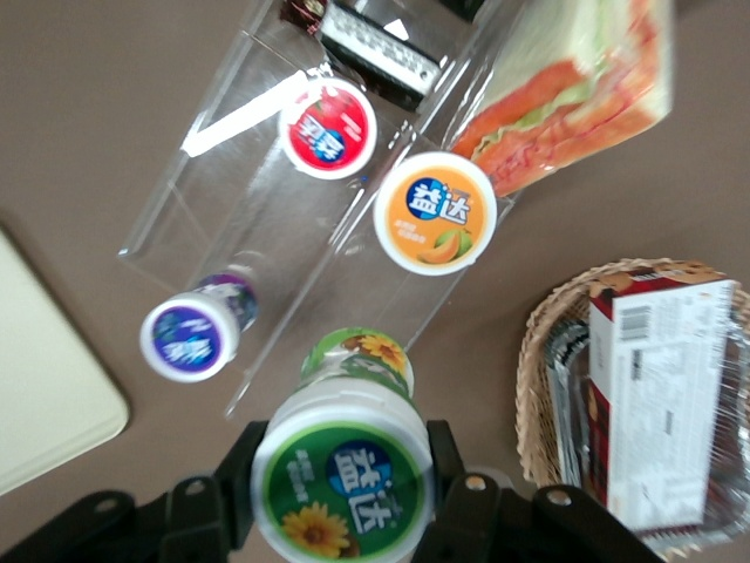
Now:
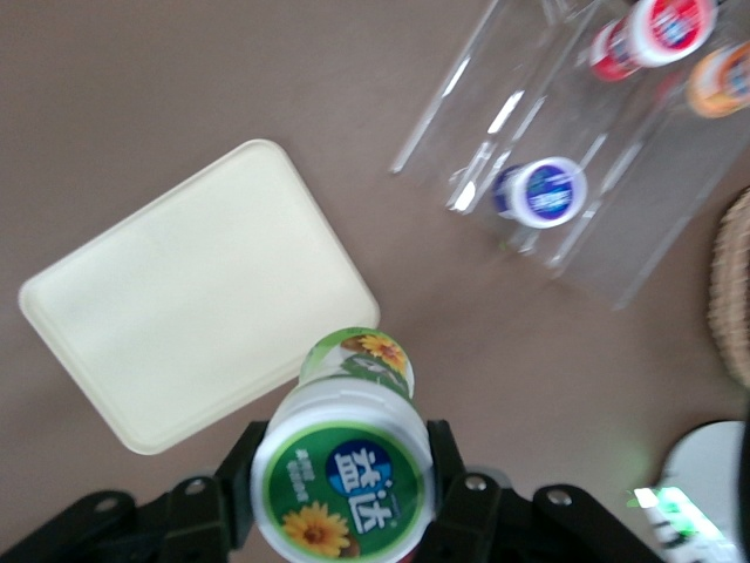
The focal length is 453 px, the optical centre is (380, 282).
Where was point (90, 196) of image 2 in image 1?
out of view
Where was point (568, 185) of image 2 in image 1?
[210, 333]
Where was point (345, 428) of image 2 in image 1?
moved
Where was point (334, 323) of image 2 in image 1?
[81, 417]
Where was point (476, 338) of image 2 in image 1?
hidden
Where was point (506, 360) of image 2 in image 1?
hidden
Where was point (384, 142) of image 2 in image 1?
[120, 218]
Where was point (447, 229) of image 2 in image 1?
hidden
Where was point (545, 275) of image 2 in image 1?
hidden
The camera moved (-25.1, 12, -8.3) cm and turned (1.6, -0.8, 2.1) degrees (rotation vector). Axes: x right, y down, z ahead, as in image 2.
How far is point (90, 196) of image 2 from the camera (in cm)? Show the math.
Match in image 1: out of view, so can't triangulate
Depth ≈ 53.3 cm
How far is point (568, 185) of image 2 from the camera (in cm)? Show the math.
Match in image 1: (210, 333)
Lens distortion: small
Corrected for the turn = (210, 333) rotated by (-1.6, 0.8, -2.1) degrees = (219, 352)
Shift in x = 219 - 568 = -349 px
Pixels from centre = 219 - 380 = -161 px
Depth = (focal length × move right - pixels from centre × move ahead) / shift = (453 × (-25.1) - (-161) × (-8.3)) / (-349) = (-11370.3 - 1336.3) / (-349) = -12706.6 / (-349) = 36.4 cm
